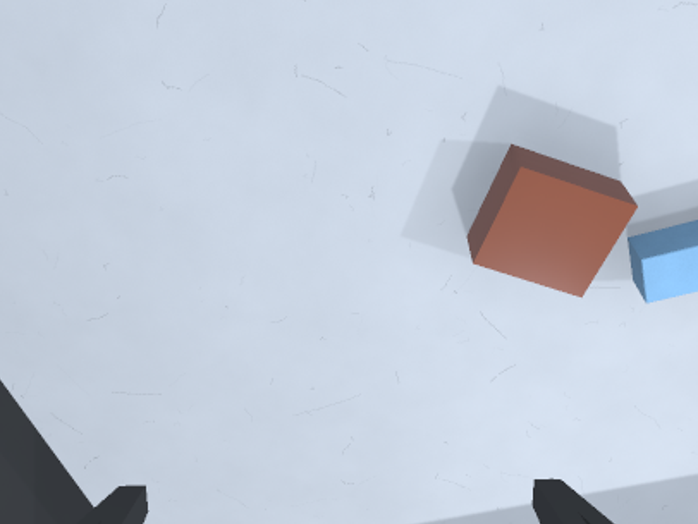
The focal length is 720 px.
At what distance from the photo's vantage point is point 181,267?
40.2 cm

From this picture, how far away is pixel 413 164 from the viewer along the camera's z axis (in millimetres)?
368

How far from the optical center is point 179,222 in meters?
0.388

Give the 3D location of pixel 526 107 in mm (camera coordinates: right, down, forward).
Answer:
(85, -73, 352)

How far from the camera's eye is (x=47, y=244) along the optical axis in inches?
15.65

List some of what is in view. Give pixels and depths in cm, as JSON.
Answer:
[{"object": "block", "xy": [549, 222], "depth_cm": 34.9}]

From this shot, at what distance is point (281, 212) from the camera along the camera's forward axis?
1.258 ft

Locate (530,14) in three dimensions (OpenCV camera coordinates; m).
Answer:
(0.081, -0.110, 0.332)

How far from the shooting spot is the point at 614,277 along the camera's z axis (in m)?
0.397

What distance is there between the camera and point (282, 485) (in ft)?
1.594

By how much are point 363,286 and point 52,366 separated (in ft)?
0.660

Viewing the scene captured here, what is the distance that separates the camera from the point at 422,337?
16.56 inches
